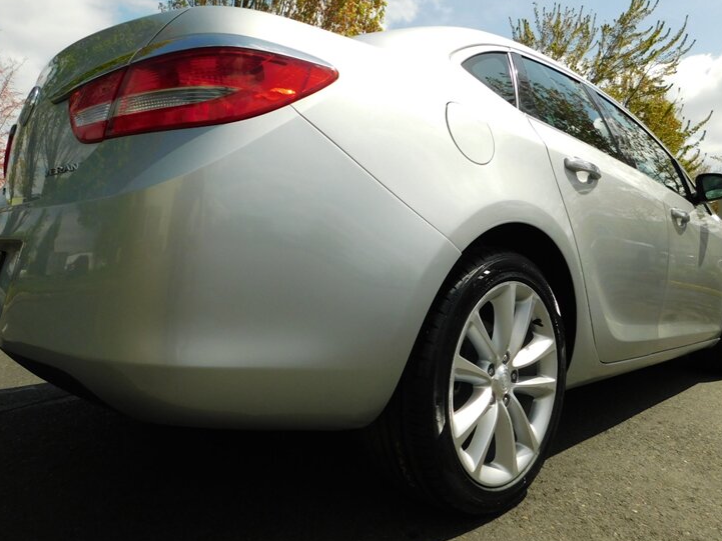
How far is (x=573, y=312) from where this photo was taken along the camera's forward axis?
224cm

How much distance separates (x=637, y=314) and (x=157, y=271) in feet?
6.68

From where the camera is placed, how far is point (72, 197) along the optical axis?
1.49m

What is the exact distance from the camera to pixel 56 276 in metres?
1.45

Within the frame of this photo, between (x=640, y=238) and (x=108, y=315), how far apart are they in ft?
6.88

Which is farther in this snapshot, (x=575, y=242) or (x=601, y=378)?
(x=601, y=378)

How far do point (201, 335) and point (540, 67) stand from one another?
6.29 ft

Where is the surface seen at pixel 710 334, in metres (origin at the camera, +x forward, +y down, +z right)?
(3.60, 0.37, 2.02)

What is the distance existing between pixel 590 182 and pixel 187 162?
1.56 m

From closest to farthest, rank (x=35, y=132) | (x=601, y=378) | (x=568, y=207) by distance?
(x=35, y=132), (x=568, y=207), (x=601, y=378)

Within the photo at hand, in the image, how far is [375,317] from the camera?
153 cm

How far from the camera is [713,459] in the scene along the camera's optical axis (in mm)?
2494

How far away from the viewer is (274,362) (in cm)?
144

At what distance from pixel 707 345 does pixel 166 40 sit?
11.5ft

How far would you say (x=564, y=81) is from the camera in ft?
8.96

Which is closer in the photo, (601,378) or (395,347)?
(395,347)

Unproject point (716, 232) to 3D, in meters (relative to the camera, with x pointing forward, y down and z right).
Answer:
(3.60, -0.22, 2.06)

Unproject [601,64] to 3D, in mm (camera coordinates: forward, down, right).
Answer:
(19377, -6456, 7520)

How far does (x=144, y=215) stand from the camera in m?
1.35

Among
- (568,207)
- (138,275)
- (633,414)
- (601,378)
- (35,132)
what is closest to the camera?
(138,275)

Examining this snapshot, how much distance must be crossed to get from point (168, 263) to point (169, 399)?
308mm

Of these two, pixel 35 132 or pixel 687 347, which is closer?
pixel 35 132

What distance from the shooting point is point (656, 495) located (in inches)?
82.9
